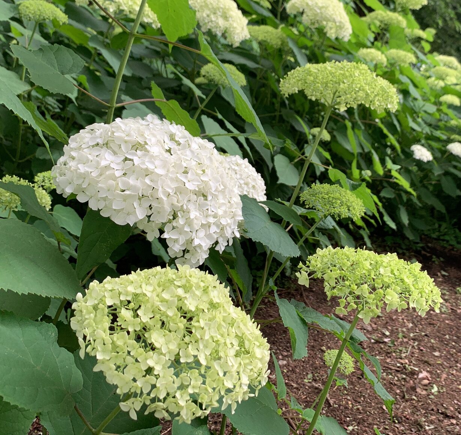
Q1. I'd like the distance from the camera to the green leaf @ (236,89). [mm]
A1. 671 mm

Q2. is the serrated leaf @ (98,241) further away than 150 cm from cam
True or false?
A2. false

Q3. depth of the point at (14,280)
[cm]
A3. 55 cm

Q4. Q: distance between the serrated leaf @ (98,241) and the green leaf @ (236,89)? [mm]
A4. 209 mm

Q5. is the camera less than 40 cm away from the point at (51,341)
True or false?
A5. false

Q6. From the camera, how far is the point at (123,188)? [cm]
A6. 59 cm

